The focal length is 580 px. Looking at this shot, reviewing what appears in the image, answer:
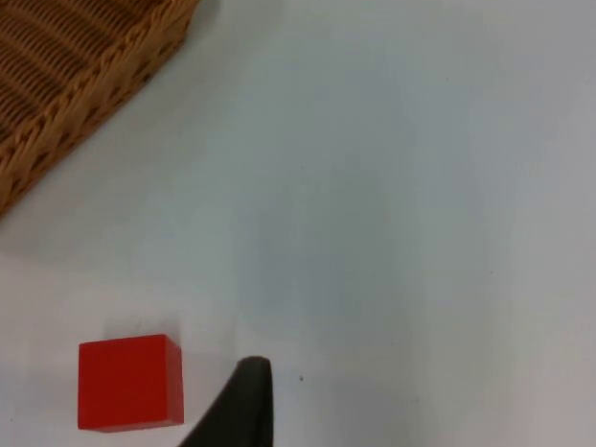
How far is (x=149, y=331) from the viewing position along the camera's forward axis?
38.3 cm

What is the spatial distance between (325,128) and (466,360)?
19.5 cm

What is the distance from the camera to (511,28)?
479 millimetres

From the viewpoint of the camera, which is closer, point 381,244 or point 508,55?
point 381,244

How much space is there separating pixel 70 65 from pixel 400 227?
10.80 inches

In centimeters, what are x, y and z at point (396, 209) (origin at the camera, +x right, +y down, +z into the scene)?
(7.0, -1.0, 41.6)

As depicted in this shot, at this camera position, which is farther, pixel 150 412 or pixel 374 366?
pixel 374 366

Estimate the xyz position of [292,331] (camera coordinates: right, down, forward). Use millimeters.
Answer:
(-3, 71, 381)

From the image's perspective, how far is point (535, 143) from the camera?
0.436 metres

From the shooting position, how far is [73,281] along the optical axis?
397 millimetres

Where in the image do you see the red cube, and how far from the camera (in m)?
(128, 383), 0.321 m

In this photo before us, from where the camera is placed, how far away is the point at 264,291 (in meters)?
0.393

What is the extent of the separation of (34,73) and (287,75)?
0.191m

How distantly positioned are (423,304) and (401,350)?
0.035m

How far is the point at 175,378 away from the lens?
1.147 feet

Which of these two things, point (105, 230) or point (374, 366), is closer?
point (374, 366)

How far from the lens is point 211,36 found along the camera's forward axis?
0.480m

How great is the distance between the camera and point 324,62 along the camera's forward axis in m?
0.468
